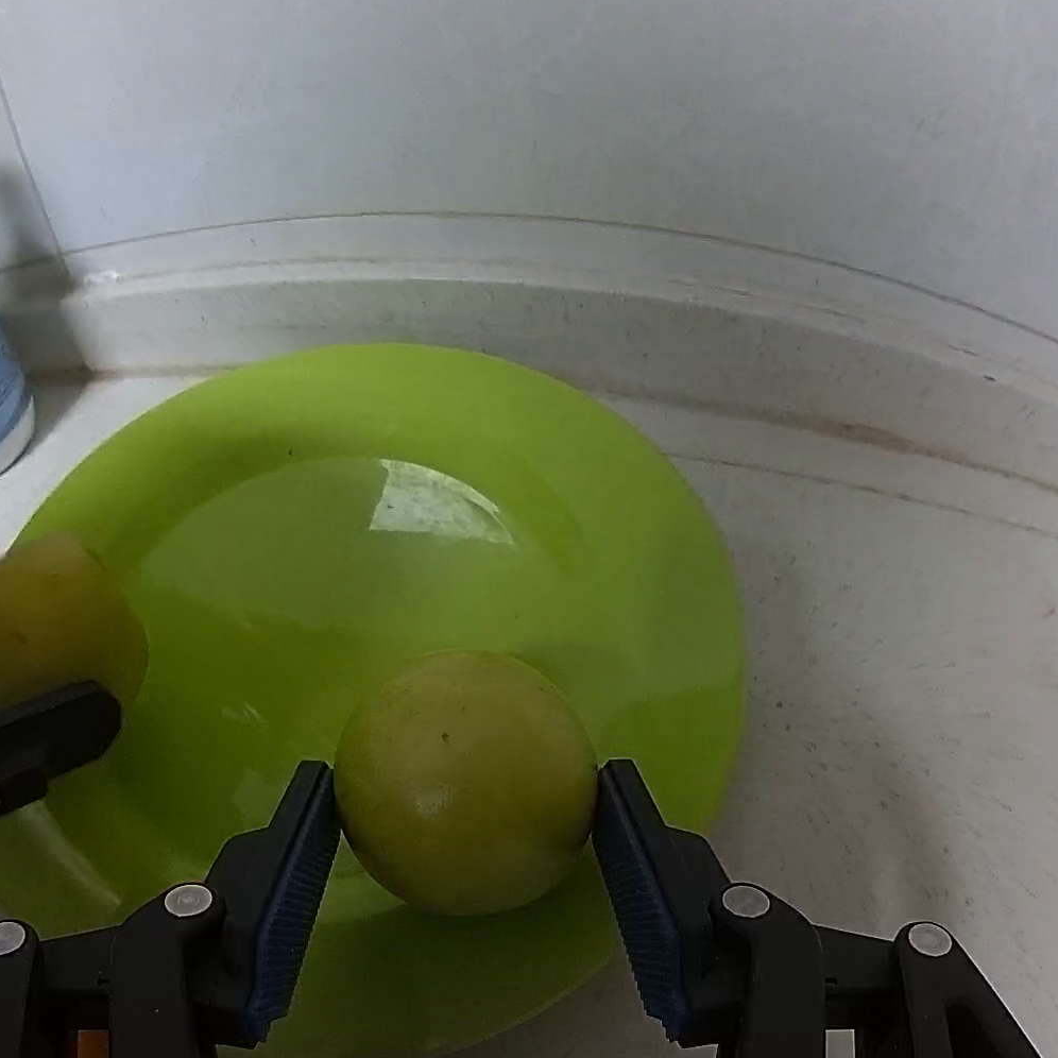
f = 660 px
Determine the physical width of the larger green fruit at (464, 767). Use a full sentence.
Measured across, the larger green fruit at (464, 767) comes to 4.4 centimeters.

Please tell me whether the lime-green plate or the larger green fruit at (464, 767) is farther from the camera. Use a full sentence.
Between the larger green fruit at (464, 767) and the lime-green plate, the one that lies farther from the camera is the lime-green plate.

